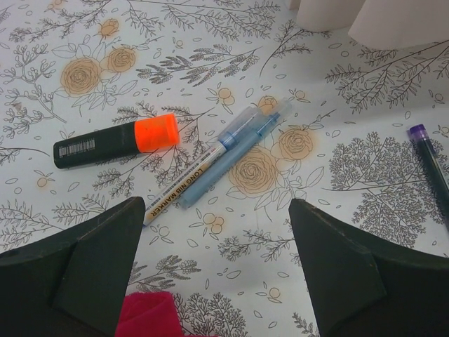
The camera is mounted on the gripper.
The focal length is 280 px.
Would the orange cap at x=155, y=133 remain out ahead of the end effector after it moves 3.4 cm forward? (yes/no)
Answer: yes
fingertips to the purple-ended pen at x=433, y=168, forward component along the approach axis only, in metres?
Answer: 0.049 m
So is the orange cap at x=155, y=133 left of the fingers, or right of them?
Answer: left
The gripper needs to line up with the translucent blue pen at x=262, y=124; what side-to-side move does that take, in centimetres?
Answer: right 3.6 cm
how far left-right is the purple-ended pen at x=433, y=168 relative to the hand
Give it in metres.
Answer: right 0.160 m
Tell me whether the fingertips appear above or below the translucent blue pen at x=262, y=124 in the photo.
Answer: below
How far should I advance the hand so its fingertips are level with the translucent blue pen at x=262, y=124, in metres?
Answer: 0.087 m
